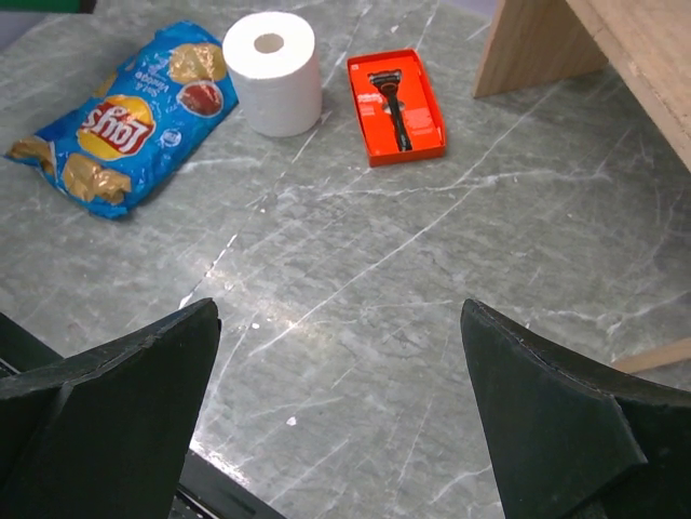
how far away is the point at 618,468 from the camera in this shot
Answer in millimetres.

Around 61 millimetres

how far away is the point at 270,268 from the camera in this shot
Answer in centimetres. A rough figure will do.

Around 49 centimetres

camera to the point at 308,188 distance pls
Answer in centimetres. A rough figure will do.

Around 53 centimetres

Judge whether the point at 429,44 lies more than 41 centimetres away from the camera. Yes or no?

Yes

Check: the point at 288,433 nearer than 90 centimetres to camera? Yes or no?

Yes

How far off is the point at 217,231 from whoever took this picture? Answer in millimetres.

Around 506 millimetres

